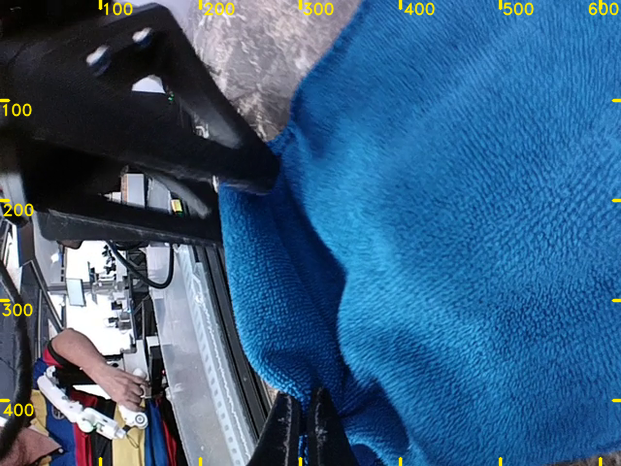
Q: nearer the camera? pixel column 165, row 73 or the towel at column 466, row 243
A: The towel at column 466, row 243
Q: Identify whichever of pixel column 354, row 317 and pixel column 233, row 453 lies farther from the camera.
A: Pixel column 233, row 453
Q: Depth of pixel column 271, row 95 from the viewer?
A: 16.2cm
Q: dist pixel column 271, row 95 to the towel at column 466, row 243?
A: 13.2cm
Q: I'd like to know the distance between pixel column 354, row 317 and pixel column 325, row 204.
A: 3.7cm
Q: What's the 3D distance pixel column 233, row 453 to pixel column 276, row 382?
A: 21.7cm
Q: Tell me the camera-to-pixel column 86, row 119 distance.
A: 6.8cm
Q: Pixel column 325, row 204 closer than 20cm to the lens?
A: Yes
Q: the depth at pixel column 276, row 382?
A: 8.5cm
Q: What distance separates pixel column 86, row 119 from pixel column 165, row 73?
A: 4.4cm
